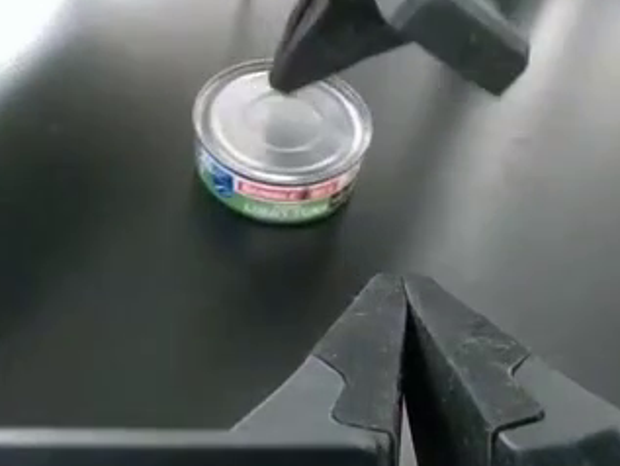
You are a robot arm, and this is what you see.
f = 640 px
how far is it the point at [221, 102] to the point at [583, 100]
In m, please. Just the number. 0.235
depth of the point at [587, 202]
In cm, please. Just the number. 33.9
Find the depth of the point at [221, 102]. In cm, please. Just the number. 30.7
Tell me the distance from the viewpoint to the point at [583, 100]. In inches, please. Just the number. 15.4
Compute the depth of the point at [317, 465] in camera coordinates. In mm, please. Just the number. 35
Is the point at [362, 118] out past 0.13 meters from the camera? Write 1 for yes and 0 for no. 1
